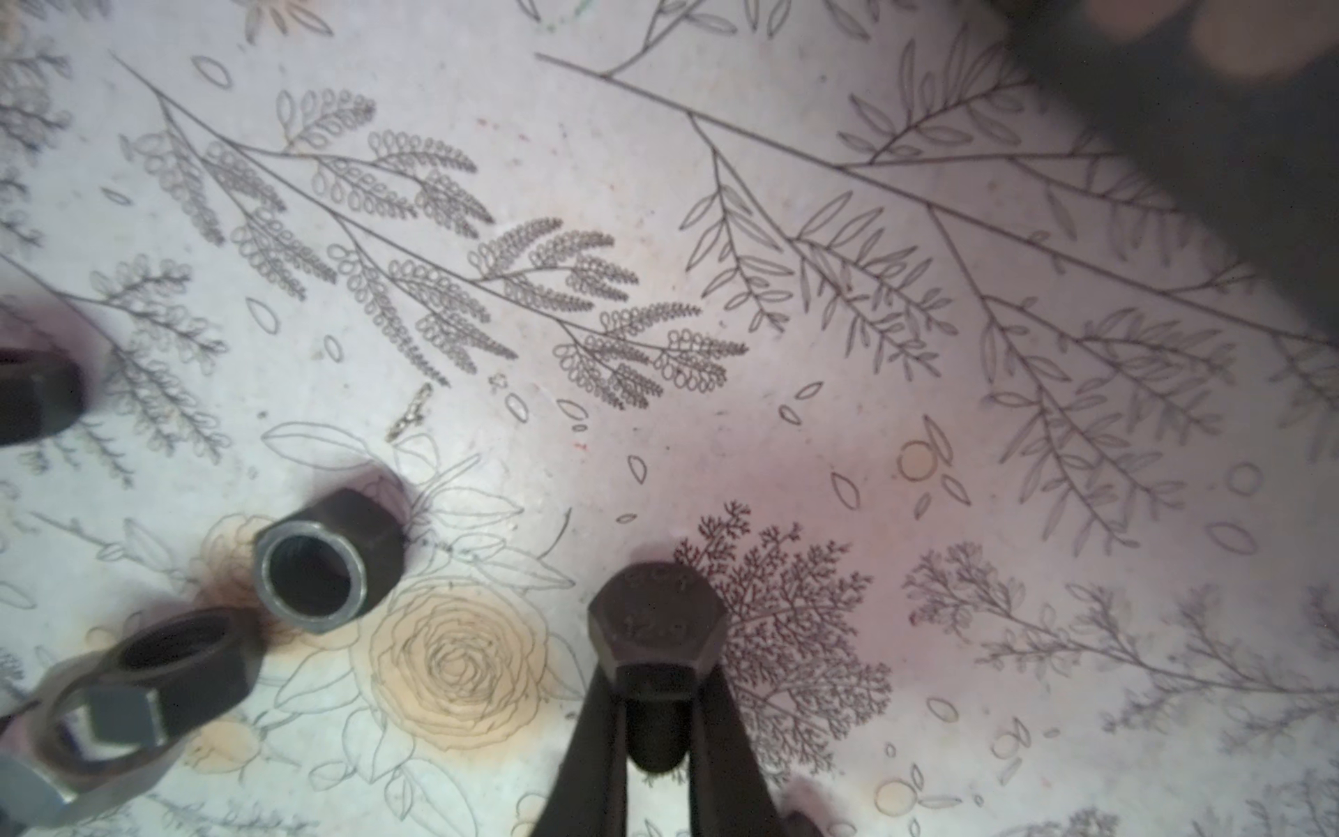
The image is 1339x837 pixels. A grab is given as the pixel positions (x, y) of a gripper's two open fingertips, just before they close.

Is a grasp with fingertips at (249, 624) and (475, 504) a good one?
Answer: No

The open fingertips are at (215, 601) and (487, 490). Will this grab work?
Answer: No

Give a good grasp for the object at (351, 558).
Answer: [[264, 449], [421, 637]]

